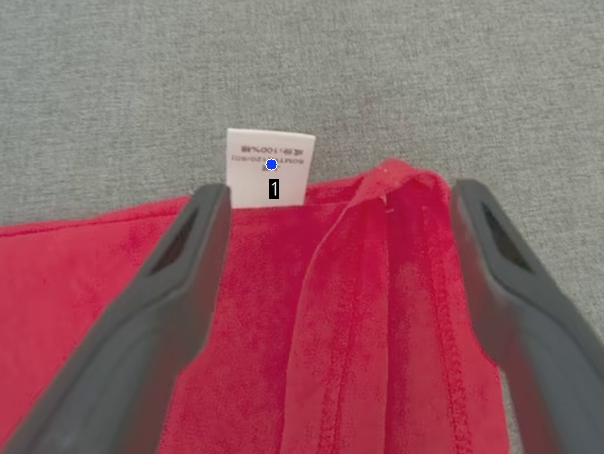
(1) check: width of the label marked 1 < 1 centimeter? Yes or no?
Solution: no
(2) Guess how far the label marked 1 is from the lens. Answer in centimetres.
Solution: I'd estimate 17.2 centimeters.
